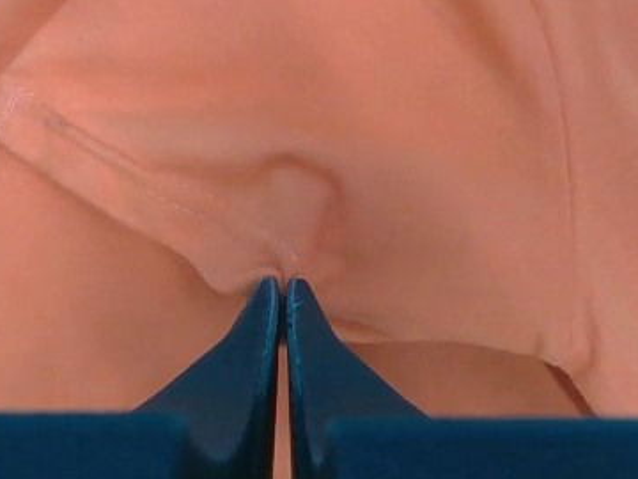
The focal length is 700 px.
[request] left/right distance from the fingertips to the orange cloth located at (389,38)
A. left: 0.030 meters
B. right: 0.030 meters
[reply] B
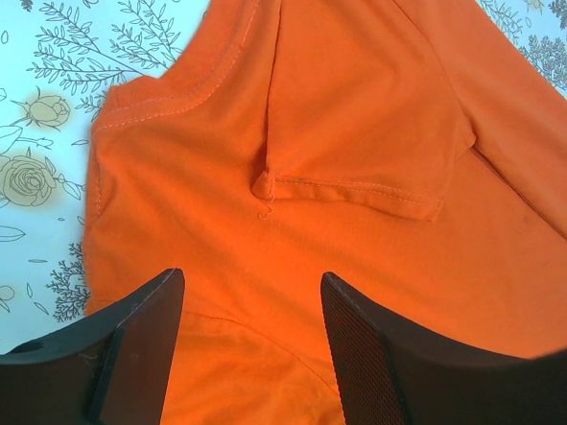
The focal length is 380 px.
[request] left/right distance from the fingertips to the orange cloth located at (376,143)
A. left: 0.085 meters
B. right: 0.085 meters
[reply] B
